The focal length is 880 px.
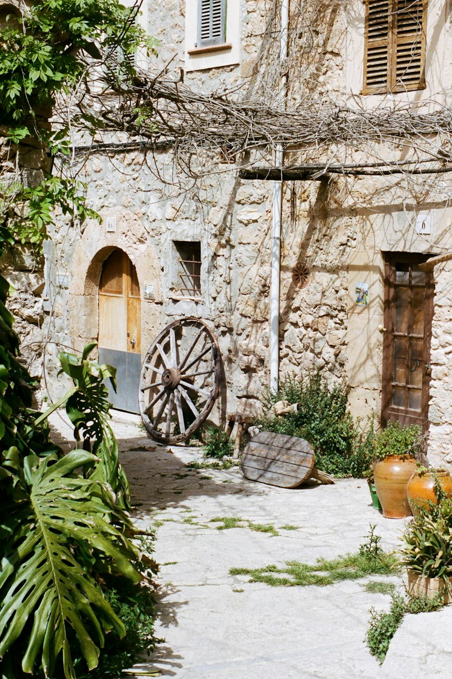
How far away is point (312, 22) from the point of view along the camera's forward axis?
345 inches

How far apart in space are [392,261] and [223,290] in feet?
6.93

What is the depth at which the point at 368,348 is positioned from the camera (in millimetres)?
8651

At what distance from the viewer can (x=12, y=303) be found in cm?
628

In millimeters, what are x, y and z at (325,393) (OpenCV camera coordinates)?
(1008, 546, 8849)

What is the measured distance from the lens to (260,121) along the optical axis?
25.0 ft

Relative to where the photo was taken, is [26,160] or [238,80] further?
[238,80]

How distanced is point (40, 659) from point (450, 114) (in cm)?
524

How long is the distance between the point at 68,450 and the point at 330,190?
3683mm

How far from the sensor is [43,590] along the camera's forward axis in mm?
3884

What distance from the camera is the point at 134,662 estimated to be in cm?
440

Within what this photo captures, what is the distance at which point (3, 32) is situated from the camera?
5921 mm

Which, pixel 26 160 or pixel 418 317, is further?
pixel 418 317

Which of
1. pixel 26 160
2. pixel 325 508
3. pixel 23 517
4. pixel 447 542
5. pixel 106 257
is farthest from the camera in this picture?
pixel 106 257

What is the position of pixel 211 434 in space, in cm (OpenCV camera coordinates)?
(-16, 106, 975)

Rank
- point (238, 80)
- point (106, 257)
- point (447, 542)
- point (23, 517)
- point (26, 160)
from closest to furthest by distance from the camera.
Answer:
1. point (23, 517)
2. point (447, 542)
3. point (26, 160)
4. point (238, 80)
5. point (106, 257)

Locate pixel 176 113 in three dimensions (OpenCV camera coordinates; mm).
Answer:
(-468, -2110, 8288)

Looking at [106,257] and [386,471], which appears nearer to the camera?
[386,471]

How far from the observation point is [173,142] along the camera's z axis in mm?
8312

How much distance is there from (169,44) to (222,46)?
94 centimetres

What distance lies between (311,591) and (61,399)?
6.55 ft

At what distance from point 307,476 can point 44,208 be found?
11.8 feet

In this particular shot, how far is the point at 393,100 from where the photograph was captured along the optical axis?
8038 mm
